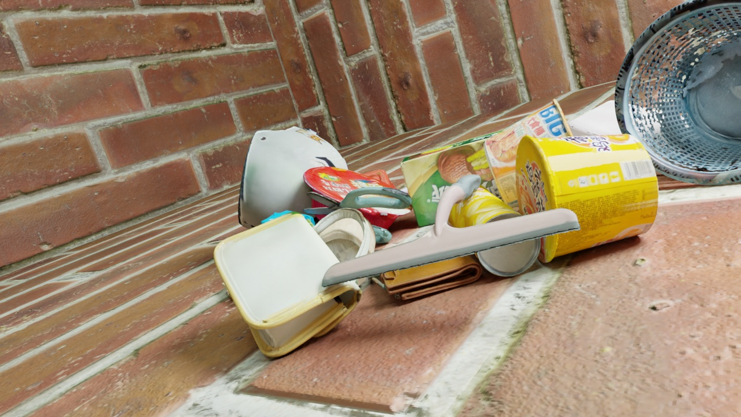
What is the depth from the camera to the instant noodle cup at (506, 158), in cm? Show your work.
Edges: (493, 178), (571, 131)
Actual size across the line of sight ≈ 12.7 cm
Size in pixels = sqrt((571 - 493)^2 + (178 - 131)^2) = 91 px
Focal length ≈ 530 px
Depth = focal length * actual size / size in pixels = 530 * 12.7 / 91 = 74.0 cm
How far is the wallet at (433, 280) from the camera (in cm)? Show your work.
Edges: (382, 287), (481, 267)
Actual size across the line of sight ≈ 12.1 cm
Size in pixels = sqrt((481 - 382)^2 + (287 - 267)^2) = 101 px
Depth = focal length * actual size / size in pixels = 530 * 12.1 / 101 = 63.5 cm
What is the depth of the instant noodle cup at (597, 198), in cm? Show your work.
Edges: (517, 198), (658, 198)
Actual size across the line of sight ≈ 15.0 cm
Size in pixels = 658 - 517 = 141 px
Depth = focal length * actual size / size in pixels = 530 * 15.0 / 141 = 56.4 cm
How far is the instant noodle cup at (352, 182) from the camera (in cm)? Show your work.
Edges: (303, 178), (409, 210)
Actual size across the line of sight ≈ 19.0 cm
Size in pixels = sqrt((409 - 303)^2 + (210 - 178)^2) = 111 px
Depth = focal length * actual size / size in pixels = 530 * 19.0 / 111 = 90.7 cm
